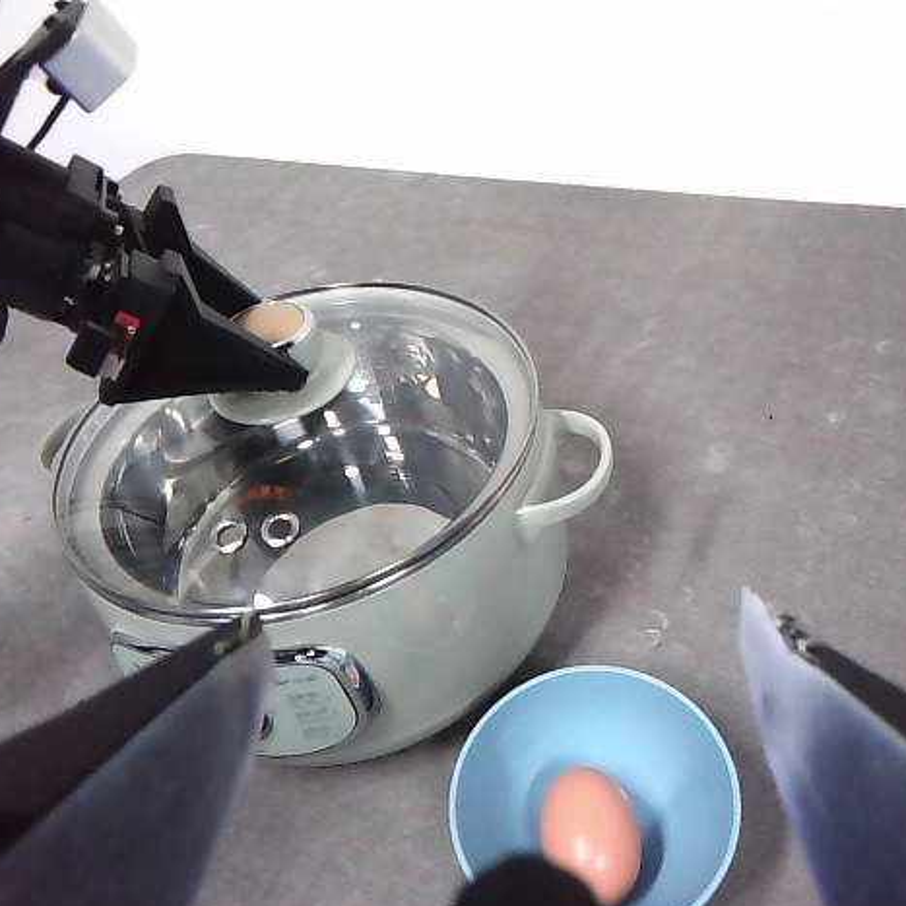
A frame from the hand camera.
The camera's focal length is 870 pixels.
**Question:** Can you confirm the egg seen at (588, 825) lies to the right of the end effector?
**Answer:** yes

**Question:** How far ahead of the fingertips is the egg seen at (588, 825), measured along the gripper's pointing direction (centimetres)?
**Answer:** 17.3

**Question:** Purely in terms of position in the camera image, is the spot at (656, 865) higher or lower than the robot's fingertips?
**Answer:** lower

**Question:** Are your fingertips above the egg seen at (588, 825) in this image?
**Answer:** yes

